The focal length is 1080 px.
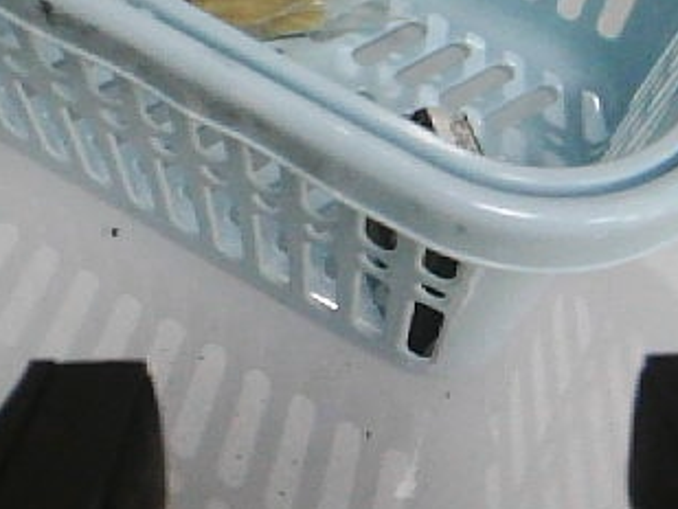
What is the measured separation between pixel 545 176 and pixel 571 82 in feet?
0.828

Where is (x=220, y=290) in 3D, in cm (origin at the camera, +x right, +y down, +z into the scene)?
(-4.6, 1.4, 42.1)

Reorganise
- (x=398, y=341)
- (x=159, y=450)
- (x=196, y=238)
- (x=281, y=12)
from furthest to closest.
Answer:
(x=281, y=12), (x=196, y=238), (x=398, y=341), (x=159, y=450)

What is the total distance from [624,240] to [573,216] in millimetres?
15

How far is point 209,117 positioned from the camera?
24.9cm

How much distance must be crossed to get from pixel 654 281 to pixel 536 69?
10.8 cm

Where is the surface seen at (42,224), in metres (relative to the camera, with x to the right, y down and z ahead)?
(-0.116, -0.012, 0.429)

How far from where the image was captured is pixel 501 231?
230 millimetres

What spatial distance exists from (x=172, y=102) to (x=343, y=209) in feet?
0.239

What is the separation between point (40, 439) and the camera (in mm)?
99

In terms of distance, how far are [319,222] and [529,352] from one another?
0.129 metres

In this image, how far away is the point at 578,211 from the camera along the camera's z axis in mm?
228

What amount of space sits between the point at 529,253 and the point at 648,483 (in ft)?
0.439

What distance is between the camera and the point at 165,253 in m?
0.426

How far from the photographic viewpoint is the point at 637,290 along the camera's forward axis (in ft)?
1.425

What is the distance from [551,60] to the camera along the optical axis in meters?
0.473

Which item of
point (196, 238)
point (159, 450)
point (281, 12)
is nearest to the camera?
point (159, 450)

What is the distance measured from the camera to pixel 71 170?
417mm

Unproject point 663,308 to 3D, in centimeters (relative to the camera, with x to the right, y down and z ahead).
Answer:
(12.9, 2.1, 43.1)

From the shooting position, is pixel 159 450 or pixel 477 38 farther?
pixel 477 38

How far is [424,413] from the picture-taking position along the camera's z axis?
0.405 metres

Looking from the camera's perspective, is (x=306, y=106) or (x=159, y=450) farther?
(x=306, y=106)

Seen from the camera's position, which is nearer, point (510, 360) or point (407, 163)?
point (407, 163)
